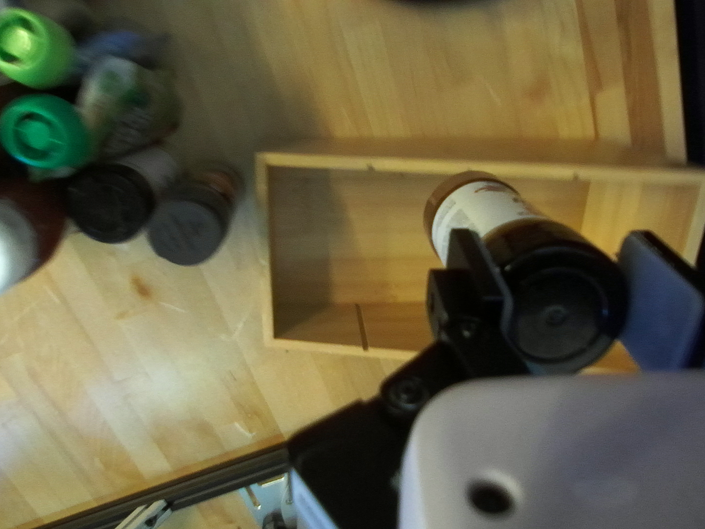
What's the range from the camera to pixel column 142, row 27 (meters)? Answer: About 0.353m.
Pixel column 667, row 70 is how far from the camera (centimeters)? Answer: The camera is 39.7cm from pixel column 667, row 70.
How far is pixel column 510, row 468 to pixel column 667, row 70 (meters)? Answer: Approximately 0.429m.
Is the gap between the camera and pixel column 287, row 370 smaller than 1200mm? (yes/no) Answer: yes
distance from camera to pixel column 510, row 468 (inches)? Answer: The depth is 3.0in.
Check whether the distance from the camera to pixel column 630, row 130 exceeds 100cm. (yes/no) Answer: no
